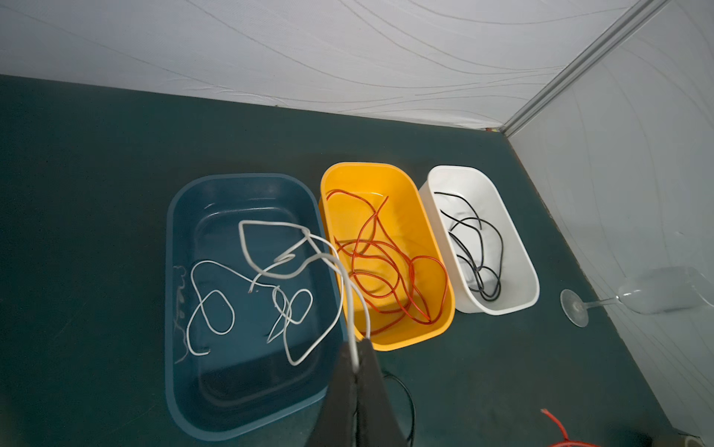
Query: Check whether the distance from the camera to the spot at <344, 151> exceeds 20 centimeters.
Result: Yes
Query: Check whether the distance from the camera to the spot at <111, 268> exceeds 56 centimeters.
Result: No
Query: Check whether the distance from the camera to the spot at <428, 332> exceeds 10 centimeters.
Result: Yes
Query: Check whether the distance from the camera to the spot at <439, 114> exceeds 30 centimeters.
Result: Yes
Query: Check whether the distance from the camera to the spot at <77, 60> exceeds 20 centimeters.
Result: Yes
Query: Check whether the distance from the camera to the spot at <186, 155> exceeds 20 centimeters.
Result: Yes
